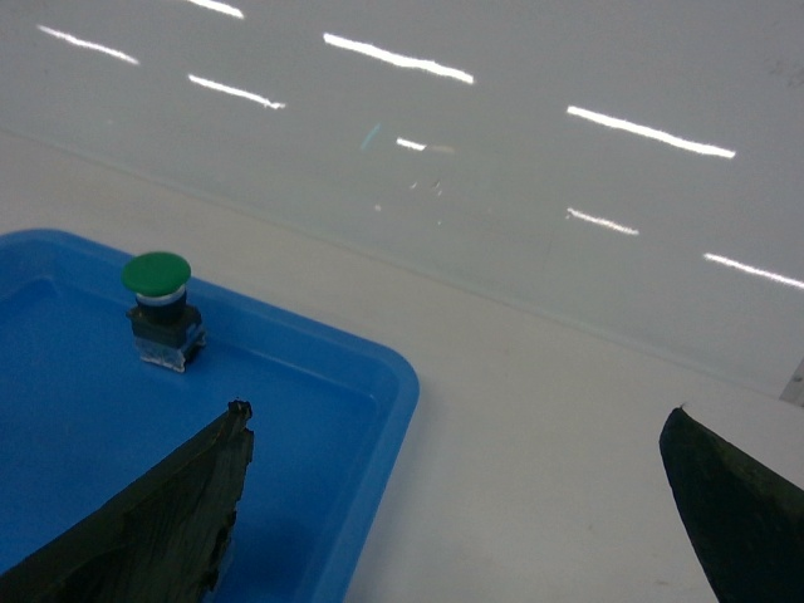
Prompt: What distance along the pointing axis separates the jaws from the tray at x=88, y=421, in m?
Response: Around 0.147 metres to go.

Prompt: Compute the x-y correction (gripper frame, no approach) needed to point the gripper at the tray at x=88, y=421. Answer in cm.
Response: Shift 20.7 centimetres left and 13.7 centimetres down.

